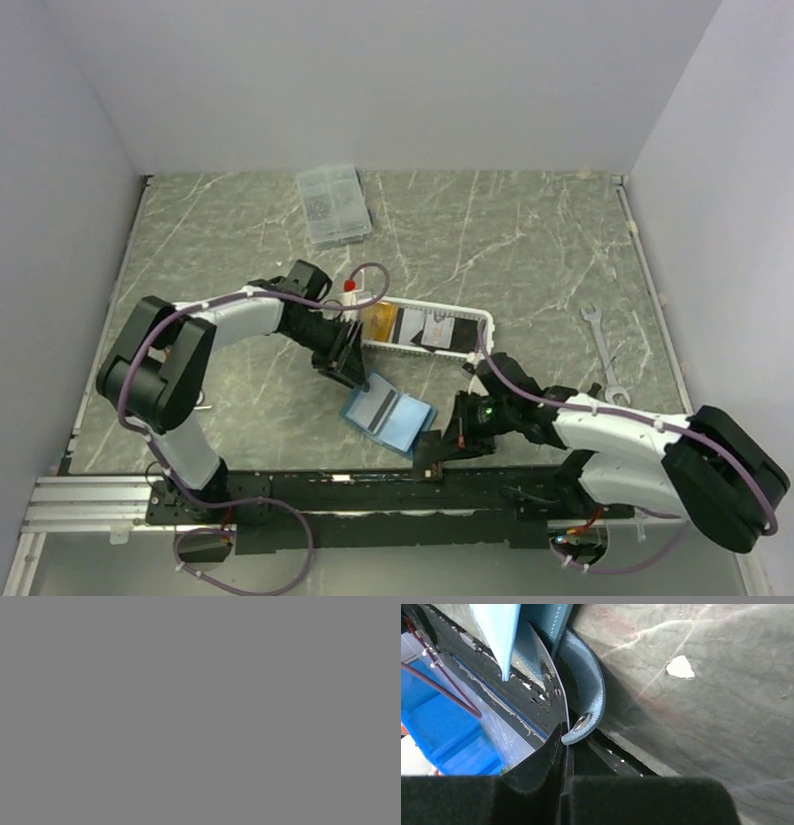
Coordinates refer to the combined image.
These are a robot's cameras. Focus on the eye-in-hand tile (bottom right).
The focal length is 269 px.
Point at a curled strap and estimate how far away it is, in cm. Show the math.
Position in the image: (588, 685)
Opposite edges: (580, 639), (584, 738)
Size in the image = √((584 - 580)² + (738 - 639)²) = 99 px
Actual size ≈ 4.3 cm
Distance = focal length · actual size / size in the image = 269 · 4.3 / 99 = 11.7 cm
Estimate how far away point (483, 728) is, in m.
0.561
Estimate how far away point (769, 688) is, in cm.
7.0
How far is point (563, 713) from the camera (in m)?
0.173
